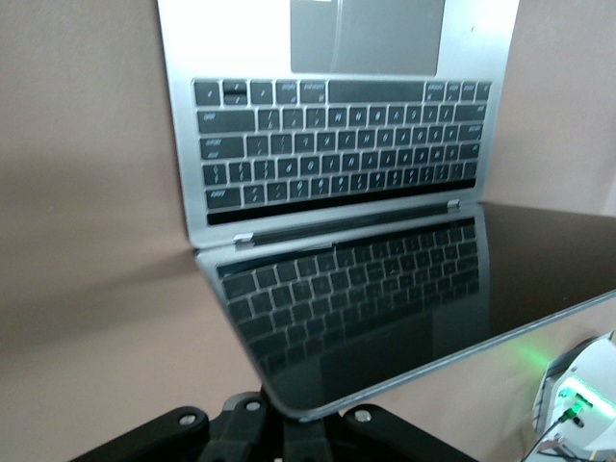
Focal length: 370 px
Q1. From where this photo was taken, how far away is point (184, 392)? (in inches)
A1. Approximately 13.2 in.

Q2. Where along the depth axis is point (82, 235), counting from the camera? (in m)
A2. Approximately 0.255 m.

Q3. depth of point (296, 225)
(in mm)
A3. Approximately 319 mm.

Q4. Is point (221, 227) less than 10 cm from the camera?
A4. No.

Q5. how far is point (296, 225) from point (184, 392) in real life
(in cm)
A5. Approximately 18.3 cm.

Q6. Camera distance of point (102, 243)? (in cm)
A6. Approximately 26.2 cm.

